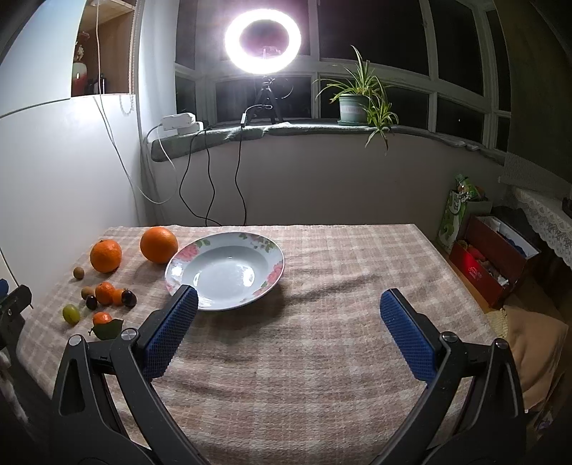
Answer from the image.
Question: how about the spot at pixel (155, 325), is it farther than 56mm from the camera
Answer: Yes.

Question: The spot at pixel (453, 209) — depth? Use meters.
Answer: That's 0.689m.

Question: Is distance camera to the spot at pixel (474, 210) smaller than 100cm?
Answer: Yes.

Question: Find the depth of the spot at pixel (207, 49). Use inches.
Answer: Close to 40.8in.

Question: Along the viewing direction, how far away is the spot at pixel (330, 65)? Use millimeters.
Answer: Somewhere near 1100mm.

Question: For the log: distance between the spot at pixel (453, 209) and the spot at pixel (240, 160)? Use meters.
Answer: Close to 0.823m.

